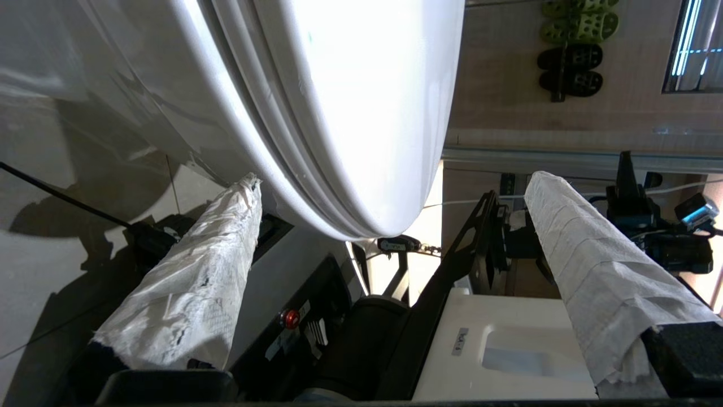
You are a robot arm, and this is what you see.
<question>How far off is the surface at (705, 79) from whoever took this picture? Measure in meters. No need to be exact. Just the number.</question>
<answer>1.25</answer>
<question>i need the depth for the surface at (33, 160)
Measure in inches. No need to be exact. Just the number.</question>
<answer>17</answer>
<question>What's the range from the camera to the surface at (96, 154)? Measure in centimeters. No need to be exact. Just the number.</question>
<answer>48</answer>
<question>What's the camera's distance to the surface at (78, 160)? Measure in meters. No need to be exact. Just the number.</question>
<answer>0.46</answer>
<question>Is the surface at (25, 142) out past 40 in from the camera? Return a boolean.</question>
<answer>false</answer>
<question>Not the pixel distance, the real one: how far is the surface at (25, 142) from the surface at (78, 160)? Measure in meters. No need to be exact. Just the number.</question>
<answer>0.06</answer>
